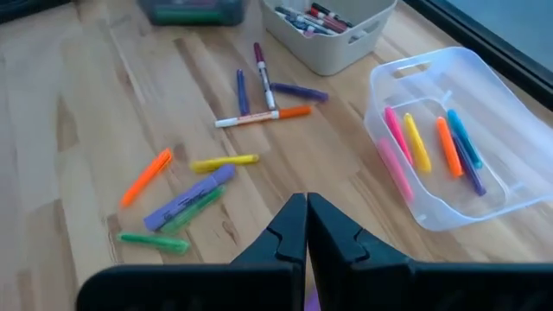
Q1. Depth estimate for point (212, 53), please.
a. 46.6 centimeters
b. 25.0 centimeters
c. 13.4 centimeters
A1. a. 46.6 centimeters

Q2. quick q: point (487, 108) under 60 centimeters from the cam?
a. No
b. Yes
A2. b. Yes

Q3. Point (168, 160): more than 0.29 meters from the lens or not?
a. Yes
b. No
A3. a. Yes

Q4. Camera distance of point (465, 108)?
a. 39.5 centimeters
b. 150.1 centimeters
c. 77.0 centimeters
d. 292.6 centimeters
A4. a. 39.5 centimeters

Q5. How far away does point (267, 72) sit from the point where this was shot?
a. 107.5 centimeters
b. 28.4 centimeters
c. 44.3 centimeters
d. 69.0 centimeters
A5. c. 44.3 centimeters

